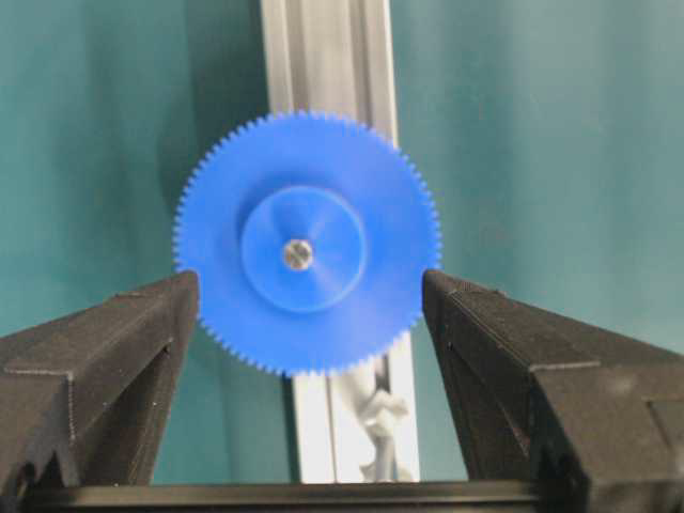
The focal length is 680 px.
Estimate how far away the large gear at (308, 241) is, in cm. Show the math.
Actual size ≈ 12.3 cm
Edge pixels: (257, 121), (359, 361)
Size in pixels = sqrt((359 - 257)^2 + (361 - 121)^2) = 261 px
Distance = focal length * actual size / size in pixels = 680 * 12.3 / 261 = 32.0 cm
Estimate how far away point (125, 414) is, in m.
0.13
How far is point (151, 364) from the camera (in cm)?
14.2
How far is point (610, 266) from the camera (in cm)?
36.1
